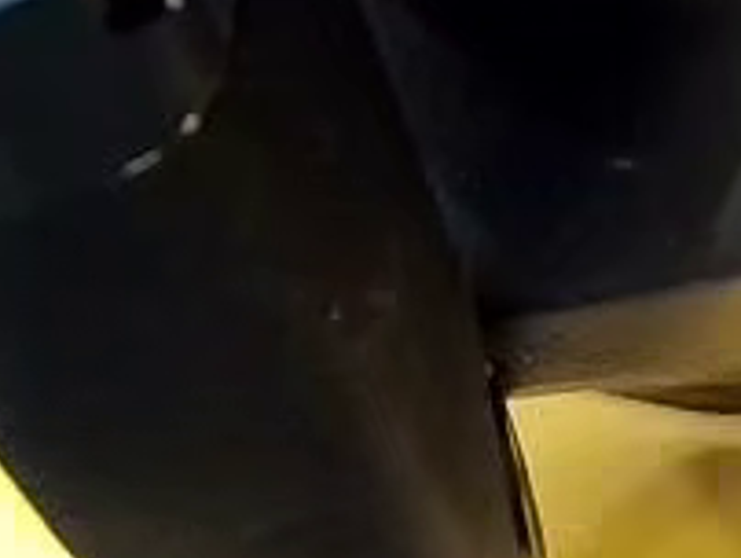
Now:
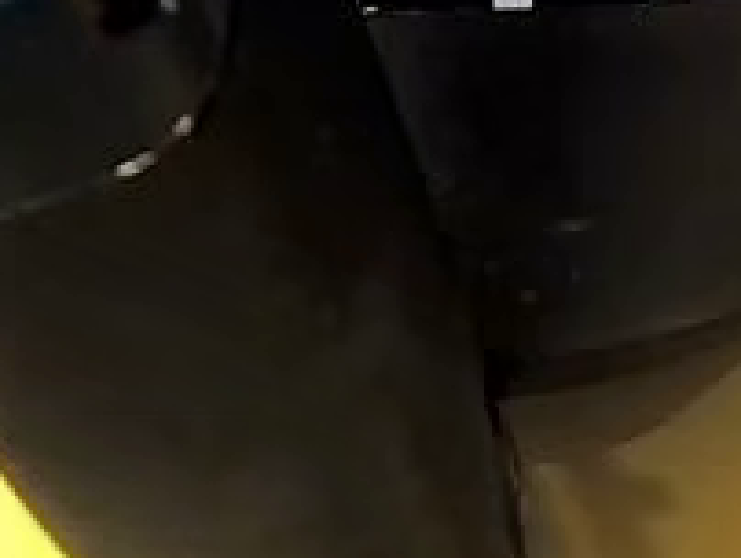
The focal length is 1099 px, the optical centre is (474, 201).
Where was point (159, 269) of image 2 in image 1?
on the gripper
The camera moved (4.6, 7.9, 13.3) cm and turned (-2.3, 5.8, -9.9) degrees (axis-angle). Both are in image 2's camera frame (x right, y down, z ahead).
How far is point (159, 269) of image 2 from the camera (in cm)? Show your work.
Same point in image 1: it moves with the camera, so can't triangulate
Depth ~ 6.5 cm
